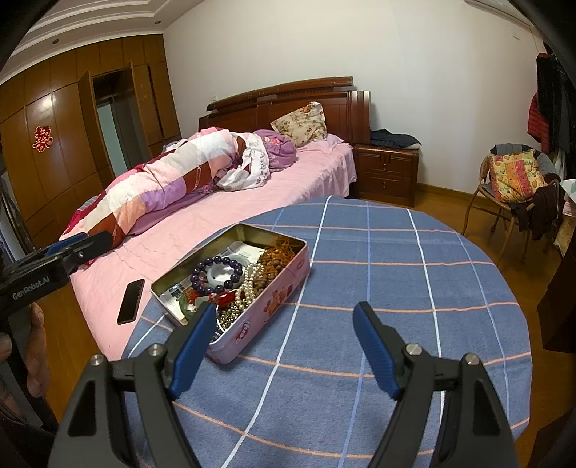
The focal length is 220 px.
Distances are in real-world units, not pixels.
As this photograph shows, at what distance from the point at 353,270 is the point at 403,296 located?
0.09 metres

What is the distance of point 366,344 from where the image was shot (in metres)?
0.09

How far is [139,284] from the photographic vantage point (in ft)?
1.83

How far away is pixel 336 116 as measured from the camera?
168.1cm

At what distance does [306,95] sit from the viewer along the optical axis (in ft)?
5.72

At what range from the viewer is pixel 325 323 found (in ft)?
0.82

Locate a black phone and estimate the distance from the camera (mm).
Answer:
(131, 300), 504 mm

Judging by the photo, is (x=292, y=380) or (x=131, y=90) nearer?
(x=292, y=380)

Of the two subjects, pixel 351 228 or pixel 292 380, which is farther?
pixel 351 228

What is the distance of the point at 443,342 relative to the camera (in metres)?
0.19

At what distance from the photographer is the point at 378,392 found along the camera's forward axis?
165mm

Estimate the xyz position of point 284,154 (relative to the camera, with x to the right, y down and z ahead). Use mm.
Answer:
(-17, -494, 1317)

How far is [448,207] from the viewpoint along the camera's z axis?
1558 millimetres

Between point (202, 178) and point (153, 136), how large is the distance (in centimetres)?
227.0

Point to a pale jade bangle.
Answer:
(227,271)

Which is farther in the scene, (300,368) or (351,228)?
(351,228)

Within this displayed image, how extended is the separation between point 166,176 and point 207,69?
7.307ft

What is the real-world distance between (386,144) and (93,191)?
3.15m

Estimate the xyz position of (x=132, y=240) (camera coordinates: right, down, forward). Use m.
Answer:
(-0.692, 0.021, 0.818)
